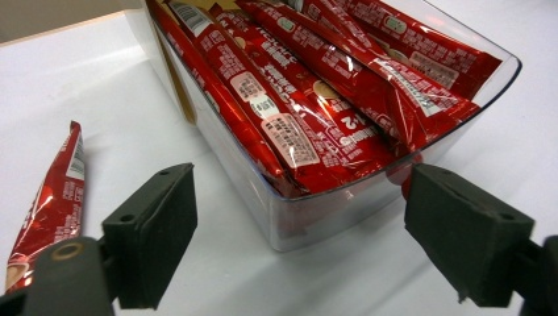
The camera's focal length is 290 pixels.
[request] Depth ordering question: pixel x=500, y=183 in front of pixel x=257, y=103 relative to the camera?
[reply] No.
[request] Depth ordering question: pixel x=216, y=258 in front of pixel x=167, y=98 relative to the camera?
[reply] Yes.
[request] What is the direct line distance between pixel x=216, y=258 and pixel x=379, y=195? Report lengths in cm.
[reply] As the crow flies, pixel x=216, y=258 to pixel x=379, y=195 is 8.0 cm.
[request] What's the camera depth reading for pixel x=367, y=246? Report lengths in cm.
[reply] Pixel x=367, y=246 appears at a camera distance of 13.3 cm.
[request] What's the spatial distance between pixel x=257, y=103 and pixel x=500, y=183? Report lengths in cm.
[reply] The vector from pixel x=257, y=103 to pixel x=500, y=183 has a length of 13.6 cm.
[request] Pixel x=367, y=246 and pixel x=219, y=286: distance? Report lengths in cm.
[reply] The Euclidean distance from pixel x=367, y=246 to pixel x=219, y=286 measures 7.0 cm.
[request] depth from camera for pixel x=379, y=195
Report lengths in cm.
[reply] Pixel x=379, y=195 appears at a camera distance of 12.1 cm.
